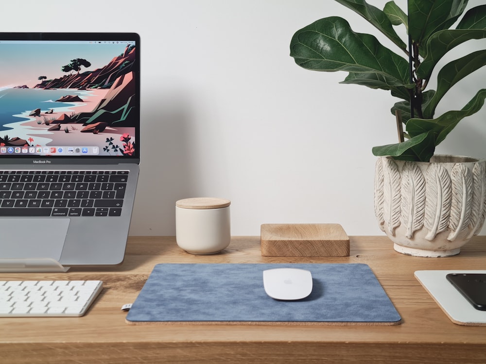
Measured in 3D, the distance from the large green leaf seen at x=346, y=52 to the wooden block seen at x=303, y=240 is 271 mm.
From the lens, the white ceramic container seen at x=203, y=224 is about 953 mm away.
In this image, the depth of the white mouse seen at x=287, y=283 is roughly 812 mm.
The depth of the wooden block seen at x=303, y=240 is 962 mm.
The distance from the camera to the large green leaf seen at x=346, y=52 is 931 mm.
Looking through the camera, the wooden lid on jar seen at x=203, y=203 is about 973 mm away.
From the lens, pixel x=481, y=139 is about 1106 mm away.
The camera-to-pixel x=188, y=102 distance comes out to 1115 mm.
